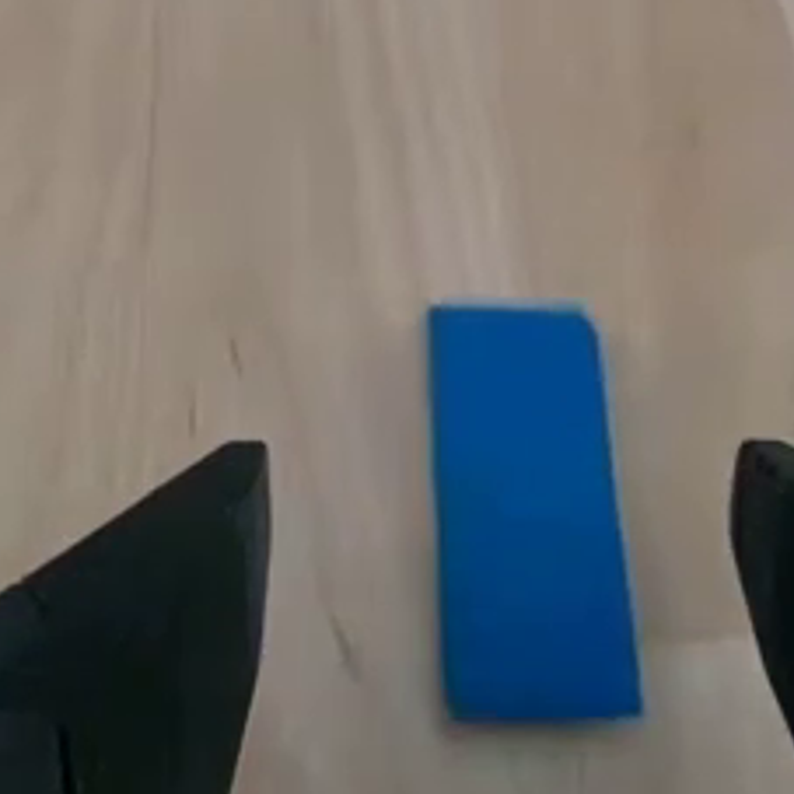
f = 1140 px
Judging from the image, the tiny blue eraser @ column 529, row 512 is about 4.8 centimetres long.
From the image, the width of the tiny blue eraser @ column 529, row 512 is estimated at 2.0 centimetres.
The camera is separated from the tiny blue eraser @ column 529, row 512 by 12.6 centimetres.
